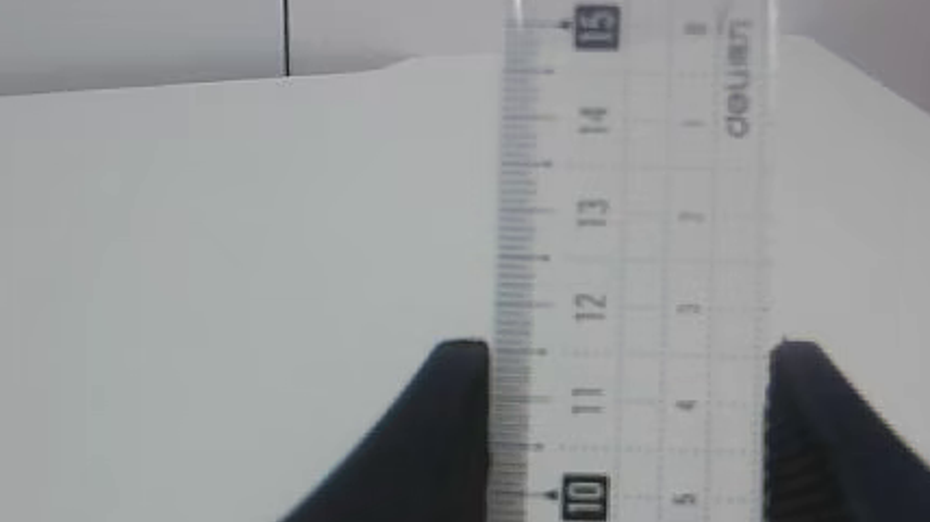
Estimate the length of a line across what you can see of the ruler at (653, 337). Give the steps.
Actual size: about 3.0 cm
Opposite edges: (494, 337), (770, 337)
Apparent size = 770 - 494 = 276 px
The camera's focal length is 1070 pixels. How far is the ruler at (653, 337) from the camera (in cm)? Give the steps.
Depth = focal length * actual size / apparent size = 1070 * 3.0 / 276 = 11.6 cm
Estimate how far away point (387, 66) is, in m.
0.868
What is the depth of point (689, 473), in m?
0.115
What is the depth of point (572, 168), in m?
0.117
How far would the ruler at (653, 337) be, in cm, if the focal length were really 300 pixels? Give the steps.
Depth = focal length * actual size / apparent size = 300 * 3.0 / 276 = 3.3 cm
